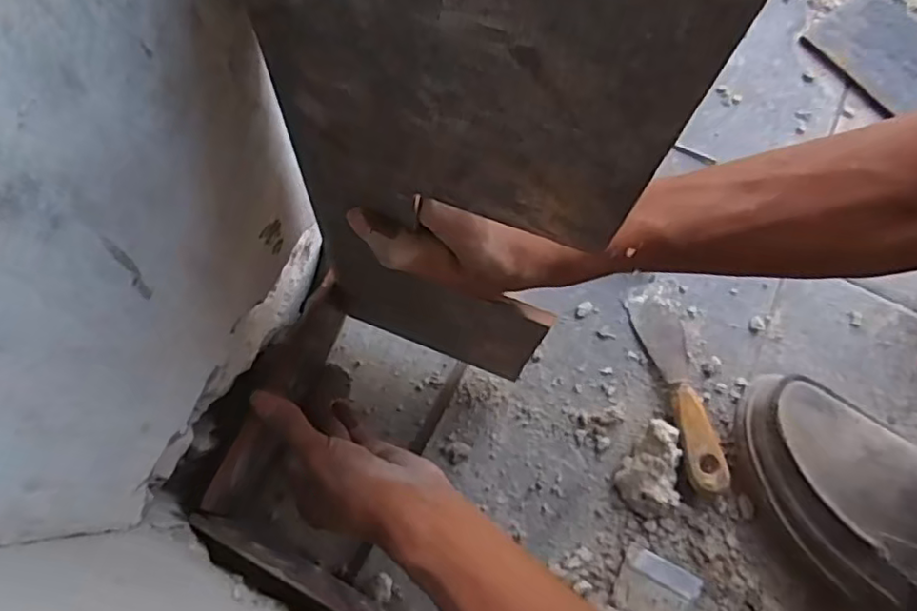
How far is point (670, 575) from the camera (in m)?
0.435
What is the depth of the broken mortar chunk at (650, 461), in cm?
45.8
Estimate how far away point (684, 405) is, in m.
0.465
